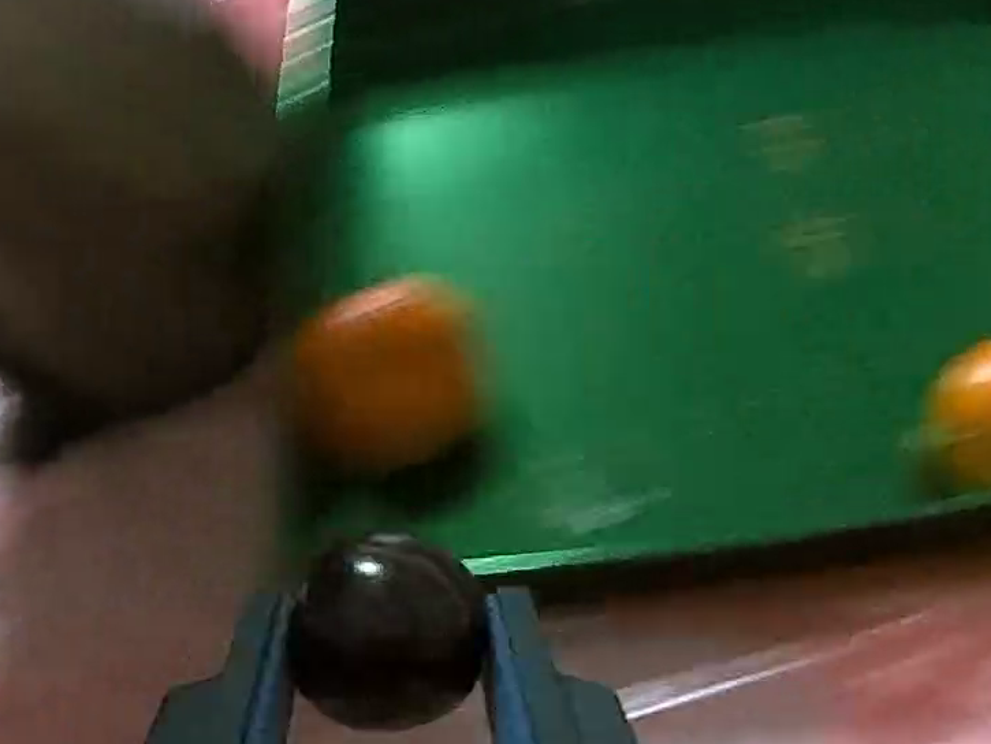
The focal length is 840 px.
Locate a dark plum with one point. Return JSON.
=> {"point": [386, 635]}
